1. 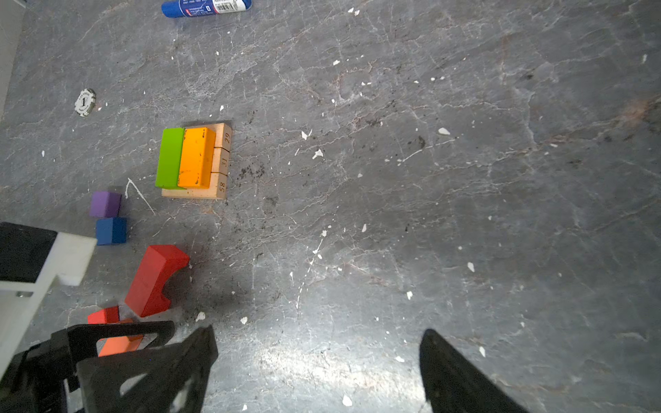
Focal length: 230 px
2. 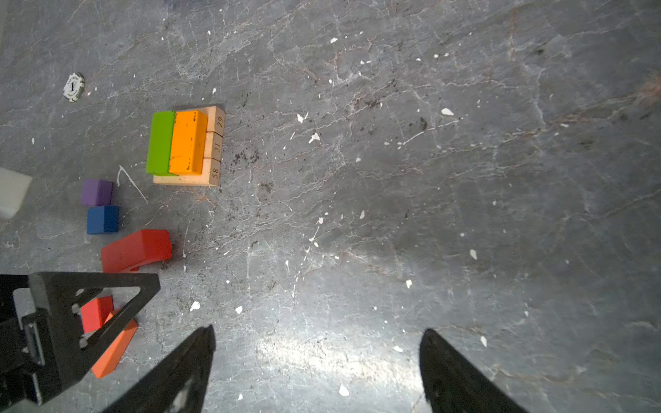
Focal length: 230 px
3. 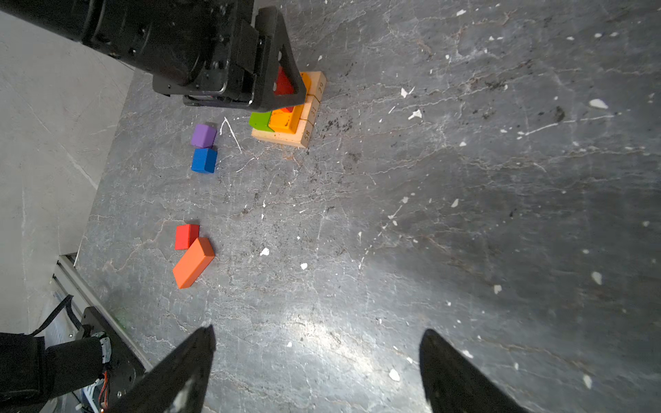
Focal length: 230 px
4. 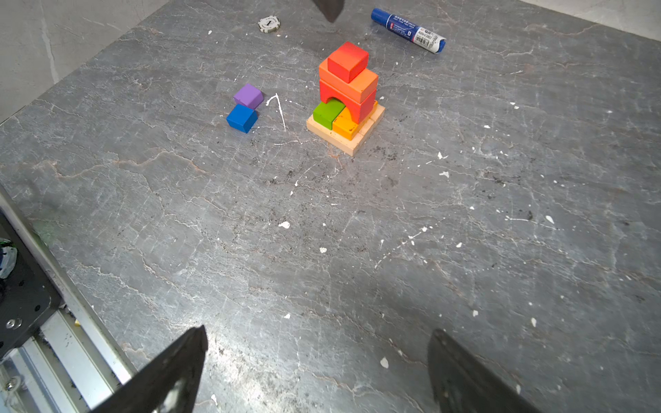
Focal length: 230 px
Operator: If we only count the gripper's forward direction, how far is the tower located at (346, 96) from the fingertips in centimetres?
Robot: 21.8 centimeters
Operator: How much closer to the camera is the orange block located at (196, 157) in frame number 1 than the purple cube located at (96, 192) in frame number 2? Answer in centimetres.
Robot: 4.3 centimeters
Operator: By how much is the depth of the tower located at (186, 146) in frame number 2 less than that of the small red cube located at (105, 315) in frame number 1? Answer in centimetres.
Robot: 4.1 centimeters
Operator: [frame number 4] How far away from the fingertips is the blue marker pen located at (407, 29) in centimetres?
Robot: 42.4 centimeters
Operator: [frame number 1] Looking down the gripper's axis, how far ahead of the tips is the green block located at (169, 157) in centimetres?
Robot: 17.9 centimeters
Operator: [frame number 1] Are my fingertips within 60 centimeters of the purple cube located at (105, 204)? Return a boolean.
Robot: true
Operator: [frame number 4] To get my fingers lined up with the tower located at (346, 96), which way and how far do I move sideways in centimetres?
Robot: right: 3.7 centimeters
